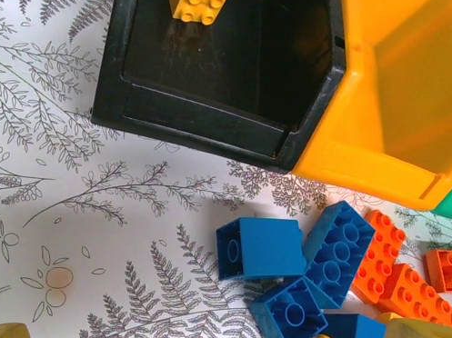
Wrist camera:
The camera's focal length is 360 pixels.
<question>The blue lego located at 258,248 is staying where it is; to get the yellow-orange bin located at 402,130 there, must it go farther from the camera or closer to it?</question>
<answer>closer</answer>
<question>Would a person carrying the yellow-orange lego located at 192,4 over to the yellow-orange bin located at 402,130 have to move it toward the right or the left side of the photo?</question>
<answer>right</answer>
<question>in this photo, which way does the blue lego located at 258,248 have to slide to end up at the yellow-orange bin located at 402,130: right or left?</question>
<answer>right</answer>
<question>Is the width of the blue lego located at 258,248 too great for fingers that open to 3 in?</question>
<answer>no</answer>
